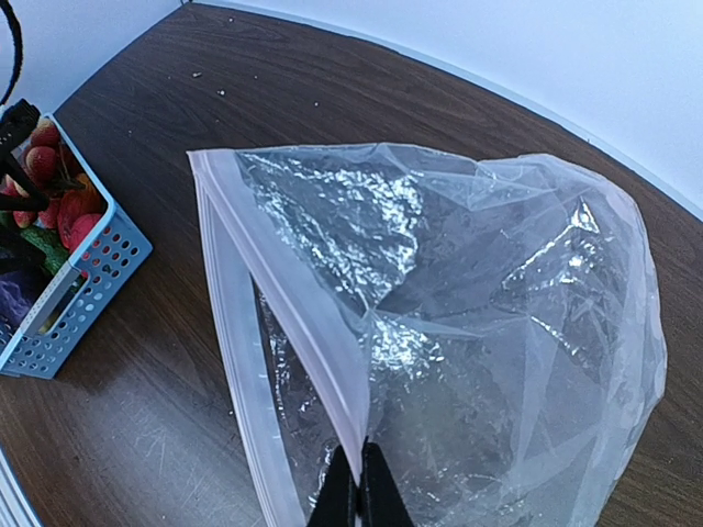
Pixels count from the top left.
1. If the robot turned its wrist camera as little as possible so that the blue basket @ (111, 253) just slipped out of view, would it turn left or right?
Right
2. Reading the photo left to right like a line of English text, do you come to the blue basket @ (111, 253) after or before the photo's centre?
Before
